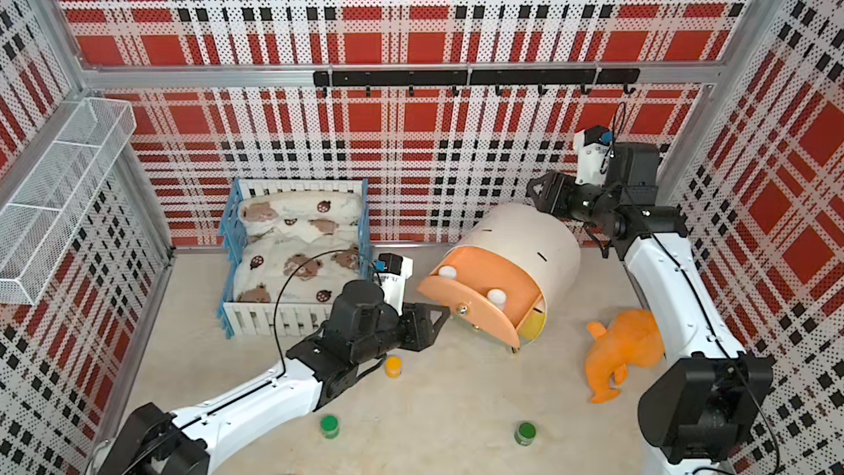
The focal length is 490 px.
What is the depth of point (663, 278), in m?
0.583
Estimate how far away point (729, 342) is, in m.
0.523
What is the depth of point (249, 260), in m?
1.087
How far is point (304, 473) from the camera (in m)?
0.882
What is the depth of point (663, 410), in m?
0.543
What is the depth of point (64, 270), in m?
0.889
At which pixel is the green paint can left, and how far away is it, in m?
(329, 426), 0.901 m
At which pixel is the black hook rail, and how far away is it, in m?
(453, 78), 0.898 m
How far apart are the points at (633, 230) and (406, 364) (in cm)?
53.1
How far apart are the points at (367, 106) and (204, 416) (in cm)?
72.4
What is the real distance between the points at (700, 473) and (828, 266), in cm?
42.3
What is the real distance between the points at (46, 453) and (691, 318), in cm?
98.3
